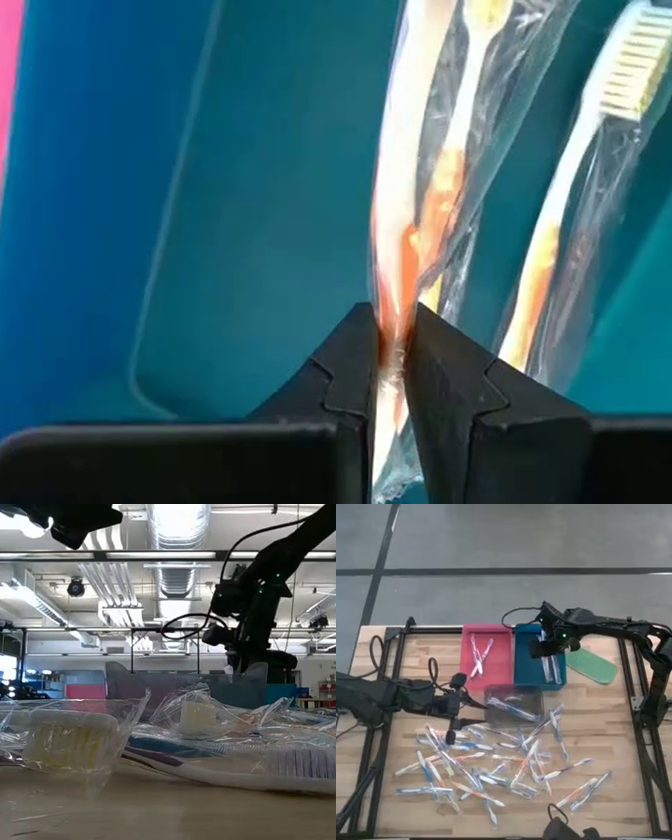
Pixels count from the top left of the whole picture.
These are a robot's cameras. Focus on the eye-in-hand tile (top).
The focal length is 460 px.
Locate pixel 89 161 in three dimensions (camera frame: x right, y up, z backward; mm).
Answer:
(-78, 28, -146)

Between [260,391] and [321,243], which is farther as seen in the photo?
[260,391]

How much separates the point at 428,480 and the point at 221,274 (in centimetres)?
12.6

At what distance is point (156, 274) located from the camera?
196 mm

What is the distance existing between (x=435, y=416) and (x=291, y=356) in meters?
0.116

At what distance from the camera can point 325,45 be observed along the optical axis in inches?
6.01

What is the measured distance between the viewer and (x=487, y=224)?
14.9 centimetres

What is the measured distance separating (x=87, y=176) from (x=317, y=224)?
3.03 inches

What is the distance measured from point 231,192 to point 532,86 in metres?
0.111

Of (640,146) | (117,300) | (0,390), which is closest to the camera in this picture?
(640,146)

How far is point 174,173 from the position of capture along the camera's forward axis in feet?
0.594

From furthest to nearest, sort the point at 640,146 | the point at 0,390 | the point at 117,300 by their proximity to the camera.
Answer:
the point at 117,300
the point at 0,390
the point at 640,146

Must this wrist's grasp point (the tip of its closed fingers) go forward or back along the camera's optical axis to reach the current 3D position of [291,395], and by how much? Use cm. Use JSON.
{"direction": "back", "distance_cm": 4.4}

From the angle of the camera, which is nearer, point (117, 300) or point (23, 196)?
point (23, 196)

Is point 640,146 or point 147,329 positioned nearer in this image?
point 640,146

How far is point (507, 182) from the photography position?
0.144 meters

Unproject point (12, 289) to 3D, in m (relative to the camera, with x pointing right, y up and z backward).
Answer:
(-0.098, -0.011, -0.141)

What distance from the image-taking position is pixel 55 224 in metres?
0.145

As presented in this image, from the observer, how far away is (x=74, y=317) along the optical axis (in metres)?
0.169

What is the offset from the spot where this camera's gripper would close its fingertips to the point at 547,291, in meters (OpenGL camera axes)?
(0.052, 0.005, -0.034)

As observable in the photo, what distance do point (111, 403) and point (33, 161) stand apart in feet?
0.393

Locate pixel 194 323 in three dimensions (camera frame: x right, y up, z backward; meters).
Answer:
(-0.059, -0.030, -0.195)

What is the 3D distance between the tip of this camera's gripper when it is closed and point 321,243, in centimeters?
6.8

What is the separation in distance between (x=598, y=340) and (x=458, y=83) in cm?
9.4

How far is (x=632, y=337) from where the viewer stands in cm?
14.1

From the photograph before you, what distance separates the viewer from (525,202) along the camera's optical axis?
144 millimetres

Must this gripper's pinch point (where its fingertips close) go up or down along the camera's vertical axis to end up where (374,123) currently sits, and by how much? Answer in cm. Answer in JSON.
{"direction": "up", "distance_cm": 6.1}
